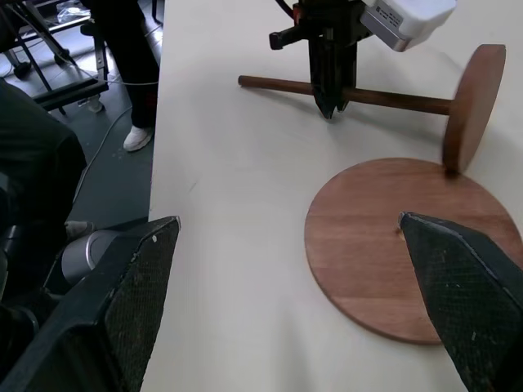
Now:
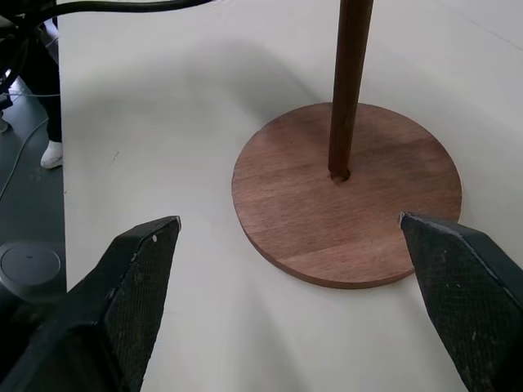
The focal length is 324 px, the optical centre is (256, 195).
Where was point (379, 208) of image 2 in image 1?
hidden
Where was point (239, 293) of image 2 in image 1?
[293, 317]
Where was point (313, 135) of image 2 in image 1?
[385, 189]
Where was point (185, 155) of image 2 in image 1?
[265, 182]
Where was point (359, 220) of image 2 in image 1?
[413, 280]
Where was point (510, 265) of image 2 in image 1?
on the gripper
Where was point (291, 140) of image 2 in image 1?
[364, 189]
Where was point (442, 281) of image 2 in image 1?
on the gripper
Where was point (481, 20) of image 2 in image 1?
out of view
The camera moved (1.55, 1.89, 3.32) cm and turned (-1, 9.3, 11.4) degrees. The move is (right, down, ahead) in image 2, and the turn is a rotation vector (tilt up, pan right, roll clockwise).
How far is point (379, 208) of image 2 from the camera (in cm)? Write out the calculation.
In image 1: hidden, so can't triangulate
Depth by eye ≈ 19.9 cm
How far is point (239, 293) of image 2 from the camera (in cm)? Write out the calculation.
In image 1: (293, 317)
Lens distortion: small
Without the rotation = (293, 317) rotated by (1, -9.3, -11.4) degrees = (263, 305)
Shift in x = 263 - 239 = 24 px
Pixels from centre = 263 - 256 = 7 px
Depth = (focal length × move right - pixels from centre × move ahead) / shift = (324 × 1.55 - 7 × 3.32) / 24 = (502.2 - 23.24) / 24 = 478.96 / 24 = 20.0 cm
